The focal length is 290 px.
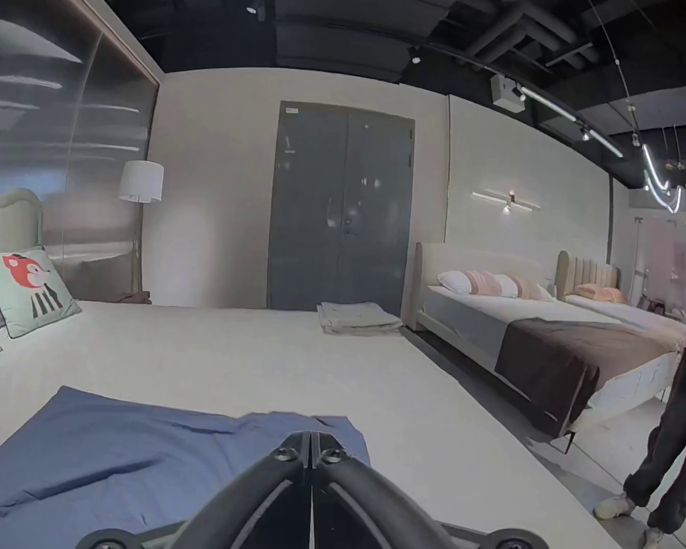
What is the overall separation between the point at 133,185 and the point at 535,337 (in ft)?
9.413

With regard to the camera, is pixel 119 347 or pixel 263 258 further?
pixel 263 258

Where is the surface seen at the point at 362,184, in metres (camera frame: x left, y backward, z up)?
(-0.204, -2.911, 0.931)

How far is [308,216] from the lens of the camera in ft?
9.342

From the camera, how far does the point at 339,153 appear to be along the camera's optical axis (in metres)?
2.835

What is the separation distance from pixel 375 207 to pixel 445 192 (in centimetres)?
85.1

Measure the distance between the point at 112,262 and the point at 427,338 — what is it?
306.7cm

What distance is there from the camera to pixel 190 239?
8.635ft

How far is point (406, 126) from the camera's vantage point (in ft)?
9.611

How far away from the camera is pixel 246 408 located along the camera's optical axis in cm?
50.1

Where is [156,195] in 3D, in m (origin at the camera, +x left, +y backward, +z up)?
(1.462, -1.960, 0.673)

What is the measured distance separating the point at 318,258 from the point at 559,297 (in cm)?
338.2

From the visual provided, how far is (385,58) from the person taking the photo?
2.420 metres

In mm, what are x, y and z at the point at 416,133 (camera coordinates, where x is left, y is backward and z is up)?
(-826, -2956, 1579)

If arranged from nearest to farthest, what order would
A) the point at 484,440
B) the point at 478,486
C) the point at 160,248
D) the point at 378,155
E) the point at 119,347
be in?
the point at 478,486, the point at 484,440, the point at 119,347, the point at 160,248, the point at 378,155

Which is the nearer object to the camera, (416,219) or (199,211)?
(199,211)

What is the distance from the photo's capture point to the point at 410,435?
1.527ft

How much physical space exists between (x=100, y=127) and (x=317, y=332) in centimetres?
237.1

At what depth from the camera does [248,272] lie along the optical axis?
2791 mm

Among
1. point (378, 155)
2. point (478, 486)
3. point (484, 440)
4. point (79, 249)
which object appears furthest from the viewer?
point (378, 155)

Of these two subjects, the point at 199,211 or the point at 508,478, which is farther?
the point at 199,211

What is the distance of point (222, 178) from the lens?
264.0cm

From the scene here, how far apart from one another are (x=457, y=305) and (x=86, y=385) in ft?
7.756
